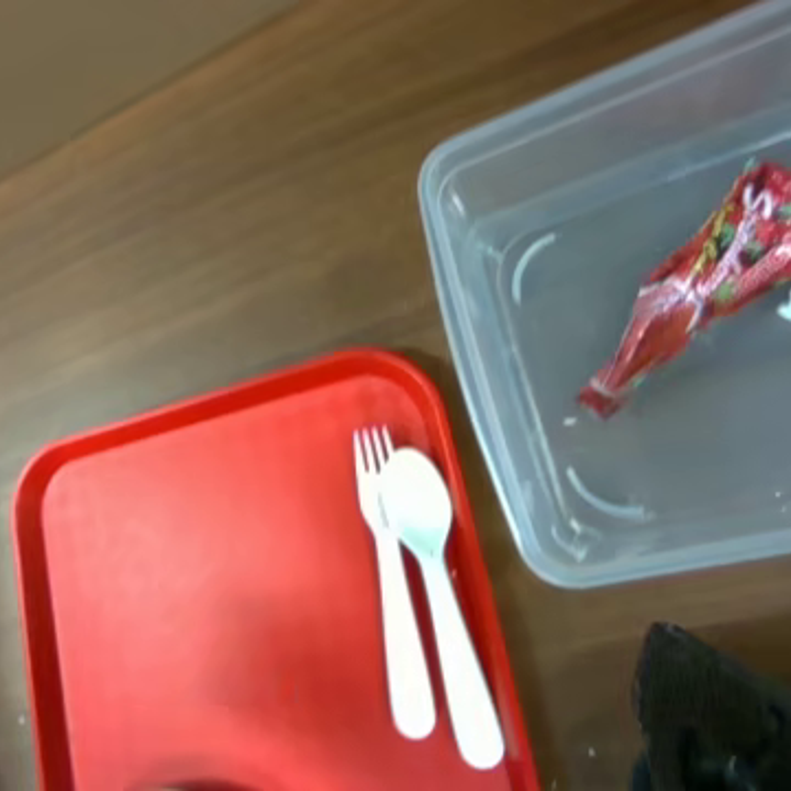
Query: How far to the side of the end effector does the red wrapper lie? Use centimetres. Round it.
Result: 21 cm to the right
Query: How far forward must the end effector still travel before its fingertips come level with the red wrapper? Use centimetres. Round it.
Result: ~24 cm
